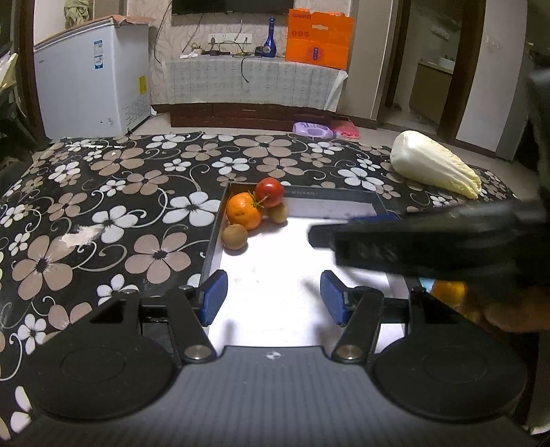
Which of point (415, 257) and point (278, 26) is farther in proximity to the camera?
point (278, 26)

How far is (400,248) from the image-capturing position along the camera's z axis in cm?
9.3

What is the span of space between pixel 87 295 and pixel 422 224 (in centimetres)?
26.7

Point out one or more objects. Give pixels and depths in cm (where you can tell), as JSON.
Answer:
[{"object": "orange fruit", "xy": [449, 292]}, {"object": "black-rimmed white tray", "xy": [344, 198], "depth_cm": 28.9}, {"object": "covered sideboard", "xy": [254, 83], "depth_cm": 151.8}, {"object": "napa cabbage", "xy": [433, 169], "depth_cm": 37.6}, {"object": "white chest freezer", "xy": [89, 93], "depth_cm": 124.4}, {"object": "red fruit", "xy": [269, 192], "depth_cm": 25.5}]

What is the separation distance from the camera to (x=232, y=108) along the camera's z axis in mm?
1639

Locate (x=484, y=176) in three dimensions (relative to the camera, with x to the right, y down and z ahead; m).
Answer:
(0.563, -0.106, 0.512)

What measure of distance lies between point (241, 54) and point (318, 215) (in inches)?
71.65

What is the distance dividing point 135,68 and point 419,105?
3287mm

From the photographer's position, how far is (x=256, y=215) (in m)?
0.264

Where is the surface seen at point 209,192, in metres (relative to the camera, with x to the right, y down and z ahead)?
(-0.087, -0.031, 0.335)

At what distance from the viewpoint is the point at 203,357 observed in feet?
0.192

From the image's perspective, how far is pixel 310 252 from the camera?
26.2 centimetres

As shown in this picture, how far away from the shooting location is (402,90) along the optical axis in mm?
2929

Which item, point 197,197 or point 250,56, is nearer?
point 197,197

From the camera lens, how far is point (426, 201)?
372 mm

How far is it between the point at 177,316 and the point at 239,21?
7.020ft

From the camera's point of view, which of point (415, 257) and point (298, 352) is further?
point (415, 257)

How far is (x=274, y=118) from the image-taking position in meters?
1.680
